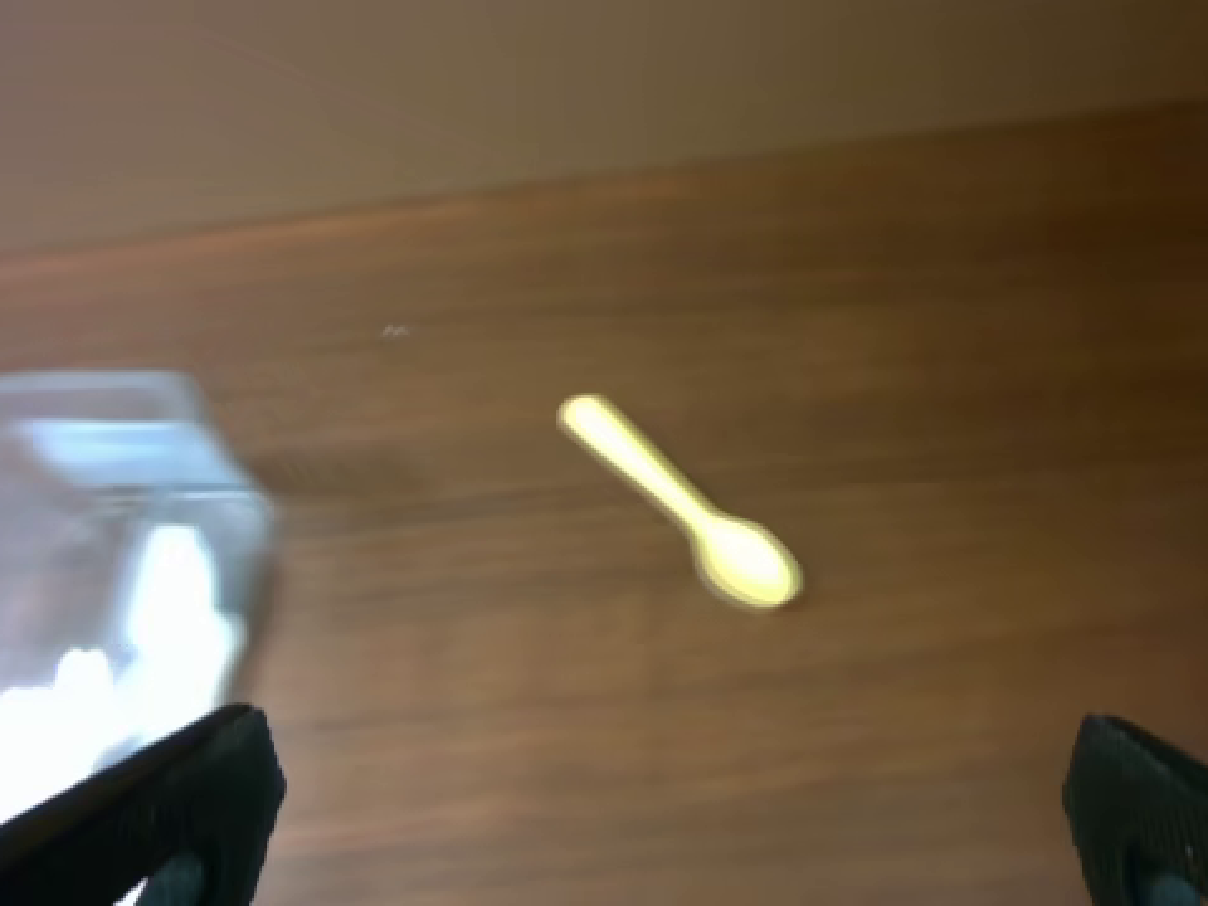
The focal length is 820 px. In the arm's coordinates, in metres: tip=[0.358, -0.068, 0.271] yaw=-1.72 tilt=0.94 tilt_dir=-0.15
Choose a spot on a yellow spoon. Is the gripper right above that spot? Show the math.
Yellow spoon: at (746, 564)
Going straight down, the gripper lands at: (671, 861)
Gap right in the picture: about 0.036 m
Gap up in the picture: about 0.132 m
Picture right, in the arm's axes = (cos(yaw), sin(yaw)) = (cos(-1.72), sin(-1.72)) = (-0.149, -0.989)
Picture up, in the arm's axes = (-sin(yaw), cos(yaw)) = (0.989, -0.149)
Move = gap right * picture right + gap up * picture up = 0.036 * (-0.149, -0.989) + 0.132 * (0.989, -0.149) = (0.125, -0.055) m
Goal = tip + move = (0.358, -0.068) + (0.125, -0.055) = (0.483, -0.123) m
Length of the move = sqrt(0.125^2 + (-0.055)^2) = 0.137 m
Lined up (within 0.02 m)? 0.137 >= 0.02, so no
